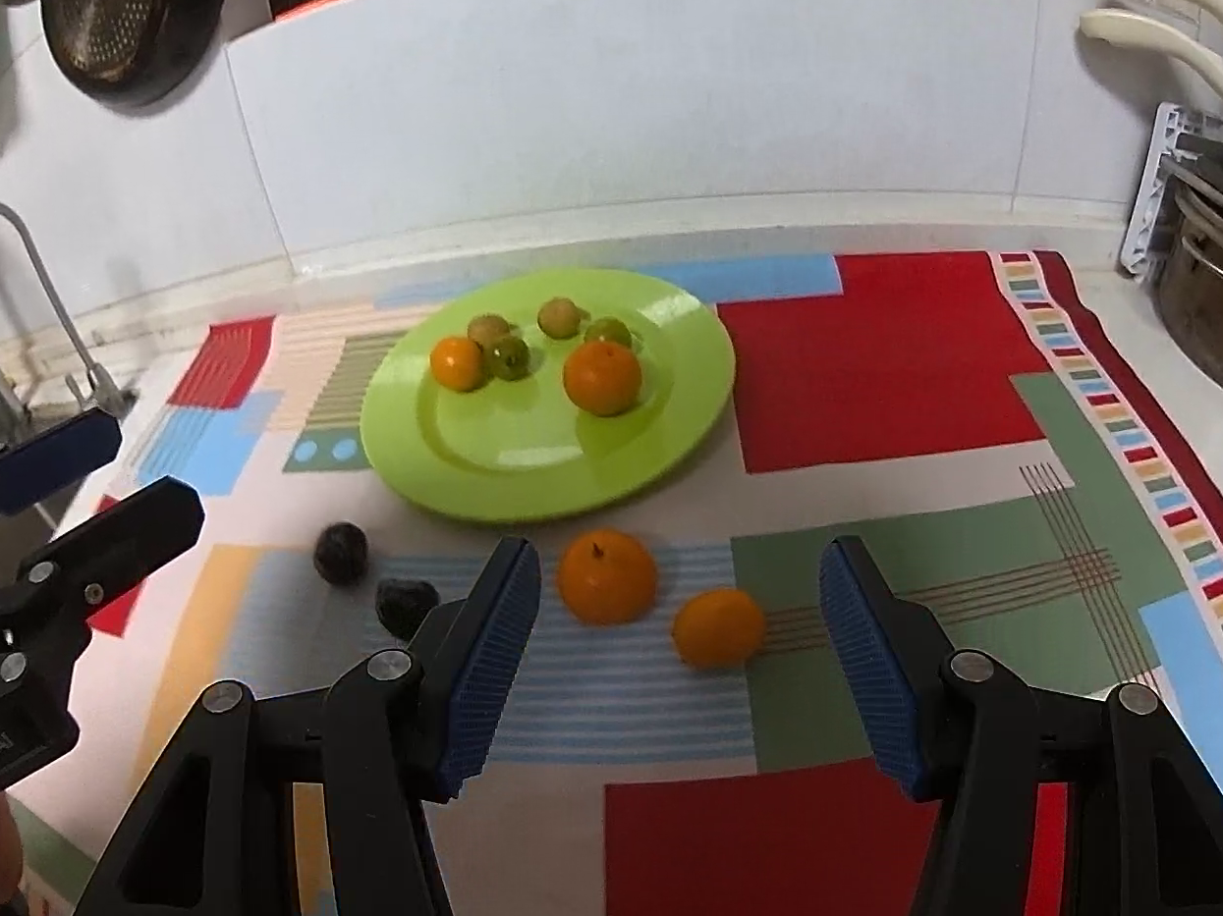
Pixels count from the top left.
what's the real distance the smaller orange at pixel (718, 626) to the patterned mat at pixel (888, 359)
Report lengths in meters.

Straight line: 0.213 m.

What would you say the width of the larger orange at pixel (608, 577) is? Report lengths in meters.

It's about 0.041 m across.

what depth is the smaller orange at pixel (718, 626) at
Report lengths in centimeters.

Its depth is about 20.6 cm.

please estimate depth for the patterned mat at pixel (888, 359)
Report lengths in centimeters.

I'd say 35.4 cm.

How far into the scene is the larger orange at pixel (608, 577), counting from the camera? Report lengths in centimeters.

Around 21.9 cm.

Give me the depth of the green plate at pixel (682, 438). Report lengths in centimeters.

Approximately 29.1 cm.

